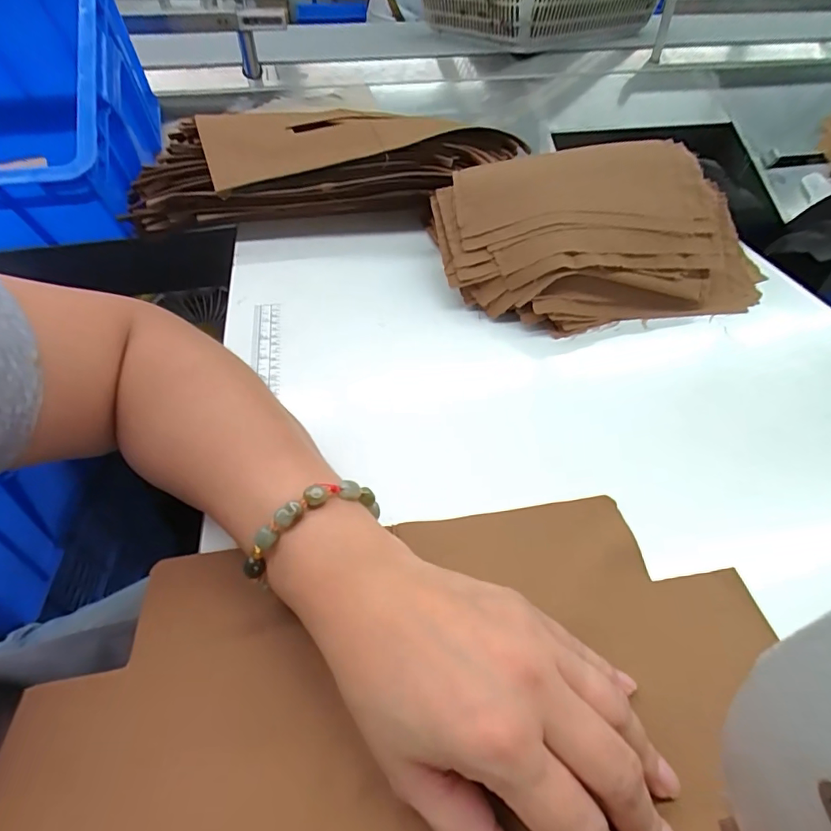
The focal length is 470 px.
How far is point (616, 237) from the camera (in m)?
0.395
